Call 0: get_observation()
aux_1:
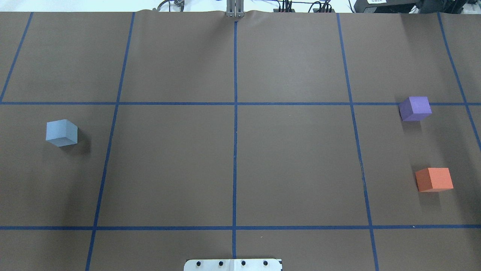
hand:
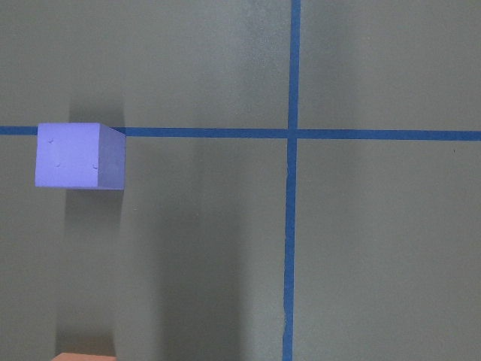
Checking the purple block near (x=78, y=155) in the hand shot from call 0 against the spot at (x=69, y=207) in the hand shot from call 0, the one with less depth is the purple block near (x=78, y=155) in the hand shot from call 0.
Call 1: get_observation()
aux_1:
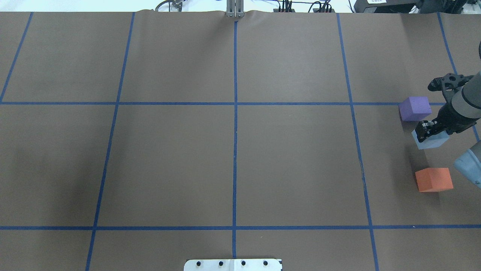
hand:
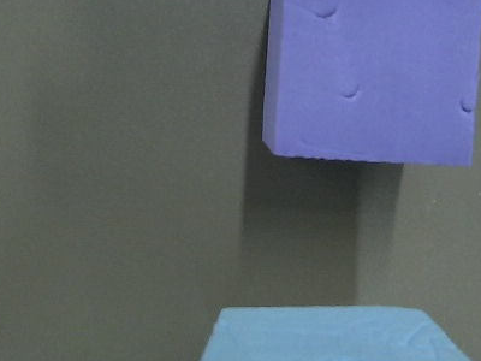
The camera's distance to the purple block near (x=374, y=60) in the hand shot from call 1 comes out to 16.0 cm.
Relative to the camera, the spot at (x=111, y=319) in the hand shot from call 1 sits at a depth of 23.0 cm.
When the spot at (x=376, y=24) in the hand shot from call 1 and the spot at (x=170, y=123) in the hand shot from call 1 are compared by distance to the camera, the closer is the spot at (x=376, y=24) in the hand shot from call 1.
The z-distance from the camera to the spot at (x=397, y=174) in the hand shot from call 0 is 35.8 cm.
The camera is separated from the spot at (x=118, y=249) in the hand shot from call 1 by 22.6 cm.
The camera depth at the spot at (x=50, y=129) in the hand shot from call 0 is 32.7 cm.
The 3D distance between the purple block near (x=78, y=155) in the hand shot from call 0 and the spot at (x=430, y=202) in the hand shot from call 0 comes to 34.9 cm.
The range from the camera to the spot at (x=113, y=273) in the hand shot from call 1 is 22.8 cm.
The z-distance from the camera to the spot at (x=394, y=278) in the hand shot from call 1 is 23.2 cm.
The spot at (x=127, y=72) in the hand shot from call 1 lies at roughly 21.7 cm from the camera.
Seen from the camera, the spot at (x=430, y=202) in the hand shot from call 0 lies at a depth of 35.3 cm.
